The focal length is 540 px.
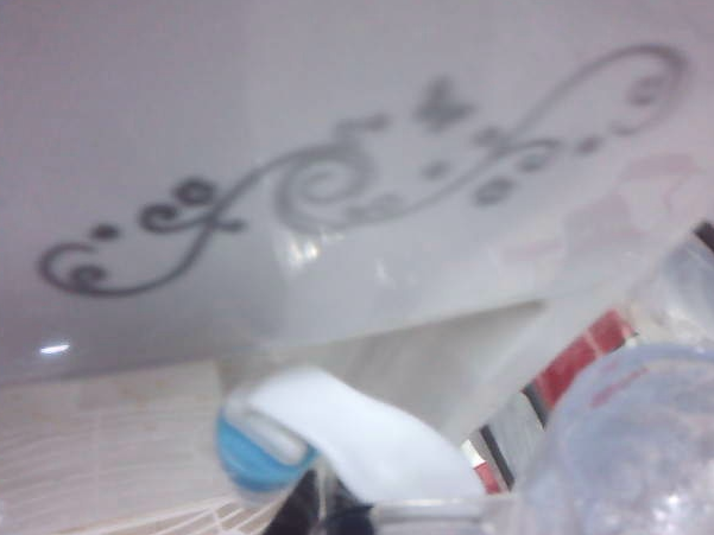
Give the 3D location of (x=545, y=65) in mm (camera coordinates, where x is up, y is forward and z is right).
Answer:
(22, 60, 21)

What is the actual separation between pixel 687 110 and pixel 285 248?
0.196ft

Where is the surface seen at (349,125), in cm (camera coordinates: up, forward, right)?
(1.6, 6.1, -0.1)

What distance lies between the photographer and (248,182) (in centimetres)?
6.3

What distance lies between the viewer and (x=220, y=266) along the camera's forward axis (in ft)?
0.238

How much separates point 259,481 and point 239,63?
3.59 inches

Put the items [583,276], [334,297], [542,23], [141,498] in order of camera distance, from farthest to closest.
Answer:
1. [141,498]
2. [583,276]
3. [334,297]
4. [542,23]

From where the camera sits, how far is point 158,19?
0.146ft

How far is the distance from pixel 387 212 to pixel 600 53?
3.2 centimetres

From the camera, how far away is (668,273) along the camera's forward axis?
1.119 feet

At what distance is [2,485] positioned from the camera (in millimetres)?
204

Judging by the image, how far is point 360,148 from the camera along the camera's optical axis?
6.4cm

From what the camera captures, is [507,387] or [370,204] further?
[507,387]

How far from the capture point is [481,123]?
65mm

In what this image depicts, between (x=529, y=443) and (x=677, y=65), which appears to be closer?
(x=677, y=65)

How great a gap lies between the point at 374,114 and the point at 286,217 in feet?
0.058

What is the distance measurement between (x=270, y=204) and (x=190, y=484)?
0.785 ft

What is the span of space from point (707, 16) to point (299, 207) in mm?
53

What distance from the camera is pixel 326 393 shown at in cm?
10.0

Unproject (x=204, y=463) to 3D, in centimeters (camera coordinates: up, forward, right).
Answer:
(-9.0, 25.0, -6.9)

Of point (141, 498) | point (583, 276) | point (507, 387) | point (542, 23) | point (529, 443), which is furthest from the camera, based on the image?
point (529, 443)

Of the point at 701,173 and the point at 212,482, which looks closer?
the point at 701,173

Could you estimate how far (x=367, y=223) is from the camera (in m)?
0.075
